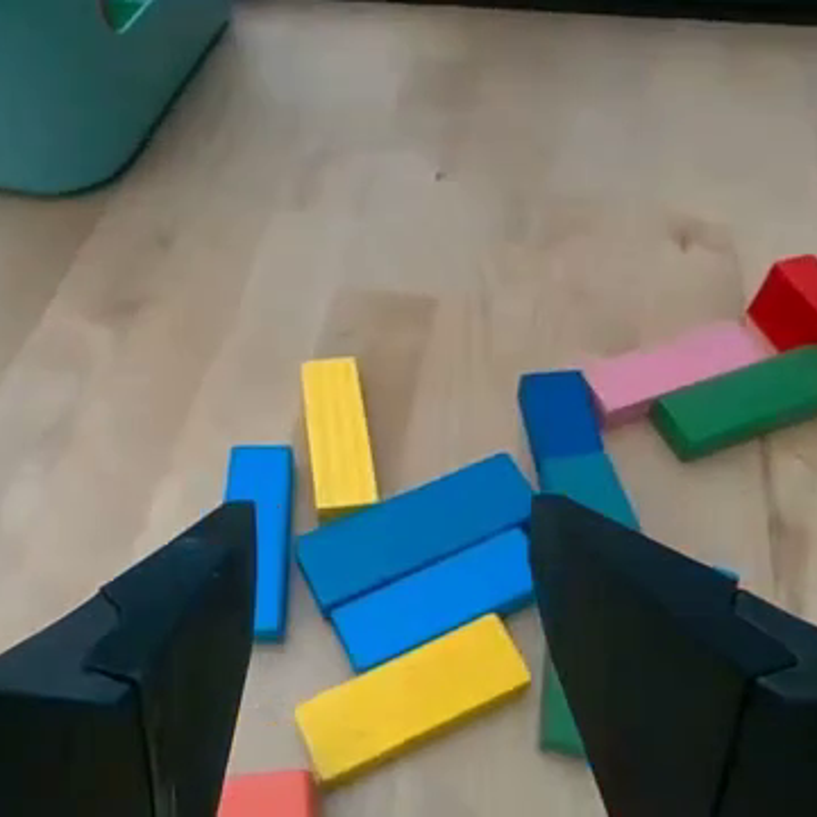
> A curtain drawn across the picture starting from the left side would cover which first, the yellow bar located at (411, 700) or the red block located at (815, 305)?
The yellow bar
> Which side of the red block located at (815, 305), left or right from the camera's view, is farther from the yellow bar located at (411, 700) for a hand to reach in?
Right
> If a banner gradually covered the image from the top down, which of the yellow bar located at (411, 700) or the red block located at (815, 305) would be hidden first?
The red block
